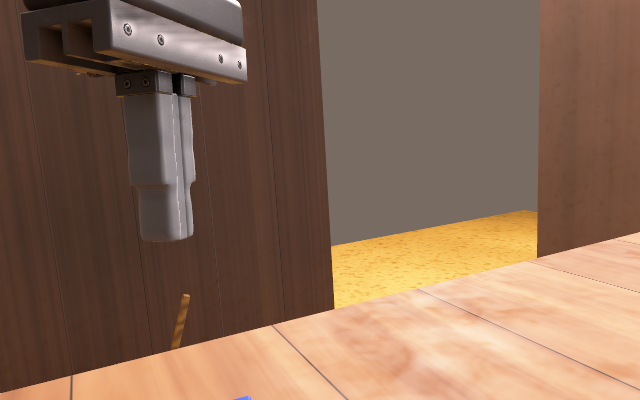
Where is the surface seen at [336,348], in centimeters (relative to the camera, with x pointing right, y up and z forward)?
(1.1, -10.2, 33.3)

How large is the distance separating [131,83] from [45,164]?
5.407 ft

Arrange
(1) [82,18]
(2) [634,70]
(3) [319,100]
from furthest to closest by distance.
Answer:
1. (2) [634,70]
2. (3) [319,100]
3. (1) [82,18]

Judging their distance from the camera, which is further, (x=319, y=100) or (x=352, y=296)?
(x=352, y=296)

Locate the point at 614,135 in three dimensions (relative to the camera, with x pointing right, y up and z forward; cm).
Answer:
(147.9, 32.4, 242.9)

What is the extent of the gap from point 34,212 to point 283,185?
91.6 cm

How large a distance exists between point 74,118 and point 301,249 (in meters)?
1.018

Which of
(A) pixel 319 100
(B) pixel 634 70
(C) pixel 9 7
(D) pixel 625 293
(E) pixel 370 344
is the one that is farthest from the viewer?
(B) pixel 634 70

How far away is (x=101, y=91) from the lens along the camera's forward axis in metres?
1.697

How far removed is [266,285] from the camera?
2065 millimetres

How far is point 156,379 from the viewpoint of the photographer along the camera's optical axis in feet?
1.004

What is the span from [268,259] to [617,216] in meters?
1.792

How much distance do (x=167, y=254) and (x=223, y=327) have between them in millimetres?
394

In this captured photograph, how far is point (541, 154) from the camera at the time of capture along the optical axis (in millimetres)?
2828

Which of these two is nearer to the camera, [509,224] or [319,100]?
[319,100]

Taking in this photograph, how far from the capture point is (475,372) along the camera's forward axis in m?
0.291

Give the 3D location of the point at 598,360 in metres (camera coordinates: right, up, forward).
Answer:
(0.171, -0.098, 0.297)

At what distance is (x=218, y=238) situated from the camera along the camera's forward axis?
1.947 meters

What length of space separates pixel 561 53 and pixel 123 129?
2275 millimetres

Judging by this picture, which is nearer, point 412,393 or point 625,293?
point 412,393

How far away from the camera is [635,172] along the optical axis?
2.359m

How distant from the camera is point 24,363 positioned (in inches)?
66.59

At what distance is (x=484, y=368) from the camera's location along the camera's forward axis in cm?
29.5
